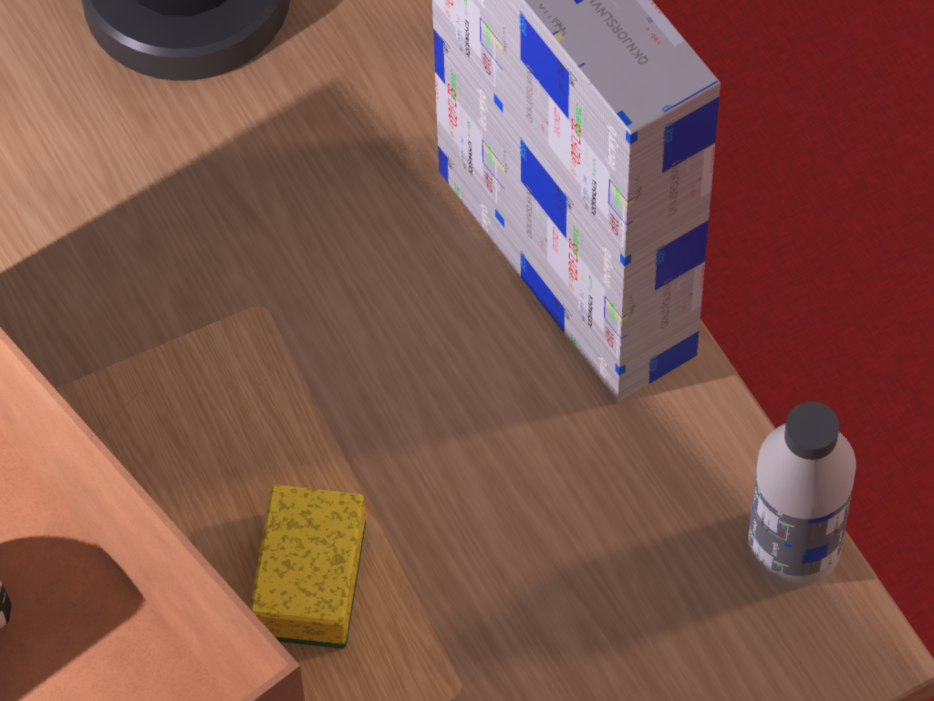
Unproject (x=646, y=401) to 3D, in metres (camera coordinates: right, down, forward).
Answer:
(0.109, 0.031, 2.195)

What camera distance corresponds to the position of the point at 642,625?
2123mm

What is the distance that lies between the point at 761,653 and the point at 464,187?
0.354 m

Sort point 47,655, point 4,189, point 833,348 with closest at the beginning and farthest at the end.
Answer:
1. point 47,655
2. point 4,189
3. point 833,348

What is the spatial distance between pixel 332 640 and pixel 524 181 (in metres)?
0.293

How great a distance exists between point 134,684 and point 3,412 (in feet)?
0.598

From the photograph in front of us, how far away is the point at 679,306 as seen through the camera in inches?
84.10

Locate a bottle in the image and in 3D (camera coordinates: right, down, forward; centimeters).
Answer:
(802, 497), at (19.0, 8.3, 203.7)

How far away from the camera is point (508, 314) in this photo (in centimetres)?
222.6

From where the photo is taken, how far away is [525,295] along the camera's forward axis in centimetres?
223.2

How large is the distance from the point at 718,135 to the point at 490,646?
111.6cm

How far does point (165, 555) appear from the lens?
2.015m

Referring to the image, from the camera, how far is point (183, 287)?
223.8 centimetres

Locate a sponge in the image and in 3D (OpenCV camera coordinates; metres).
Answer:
(309, 565), at (-0.092, 0.126, 2.103)

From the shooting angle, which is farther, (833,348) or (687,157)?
(833,348)

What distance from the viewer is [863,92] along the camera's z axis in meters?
3.172

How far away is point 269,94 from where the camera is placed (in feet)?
7.566

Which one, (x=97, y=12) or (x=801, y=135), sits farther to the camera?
(x=801, y=135)

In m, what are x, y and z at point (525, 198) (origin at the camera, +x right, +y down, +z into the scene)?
(0.035, -0.091, 2.146)
